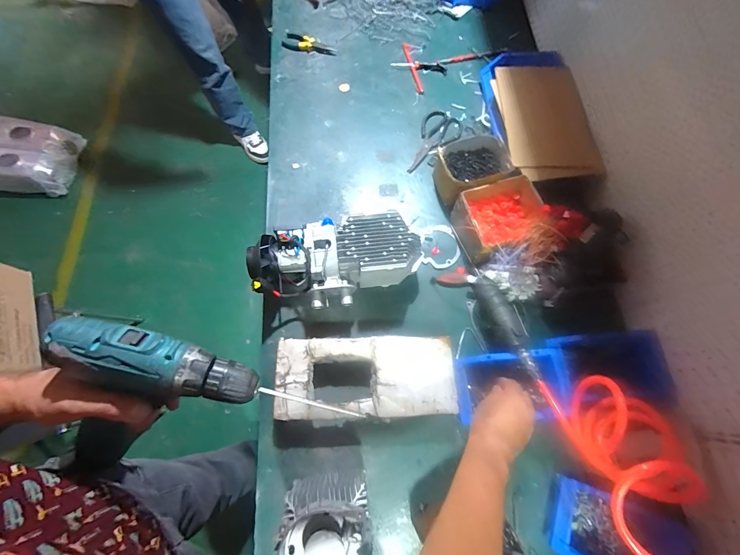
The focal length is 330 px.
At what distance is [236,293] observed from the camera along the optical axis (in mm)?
1489

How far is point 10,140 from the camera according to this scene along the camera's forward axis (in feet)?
4.668

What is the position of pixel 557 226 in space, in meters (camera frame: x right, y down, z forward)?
(0.348, -0.095, 0.612)

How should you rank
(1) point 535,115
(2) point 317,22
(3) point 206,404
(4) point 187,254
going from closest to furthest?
(1) point 535,115
(2) point 317,22
(3) point 206,404
(4) point 187,254

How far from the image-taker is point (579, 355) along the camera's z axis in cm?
65.1

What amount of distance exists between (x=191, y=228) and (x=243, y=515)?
121.2 centimetres

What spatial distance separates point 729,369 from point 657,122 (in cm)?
43.1

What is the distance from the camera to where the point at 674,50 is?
1.891ft

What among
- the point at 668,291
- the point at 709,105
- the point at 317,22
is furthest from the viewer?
the point at 317,22

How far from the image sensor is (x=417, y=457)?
2.025 feet

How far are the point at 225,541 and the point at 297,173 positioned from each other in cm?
117.2

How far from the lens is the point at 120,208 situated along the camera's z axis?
60.44 inches

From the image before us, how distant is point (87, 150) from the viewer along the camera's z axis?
1.539 m

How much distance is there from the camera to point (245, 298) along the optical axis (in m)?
1.489

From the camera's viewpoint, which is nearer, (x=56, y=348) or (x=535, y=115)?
(x=56, y=348)

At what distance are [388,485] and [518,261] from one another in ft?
1.559

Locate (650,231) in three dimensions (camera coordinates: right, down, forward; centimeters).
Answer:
(52.4, -8.5, 61.8)

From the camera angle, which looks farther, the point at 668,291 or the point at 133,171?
the point at 133,171

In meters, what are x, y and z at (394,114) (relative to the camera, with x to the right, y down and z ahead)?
(0.066, -0.432, 0.877)

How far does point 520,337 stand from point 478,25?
3.175 ft

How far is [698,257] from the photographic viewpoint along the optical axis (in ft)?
1.755

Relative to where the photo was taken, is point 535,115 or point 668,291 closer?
point 668,291

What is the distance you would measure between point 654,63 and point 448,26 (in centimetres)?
59.9
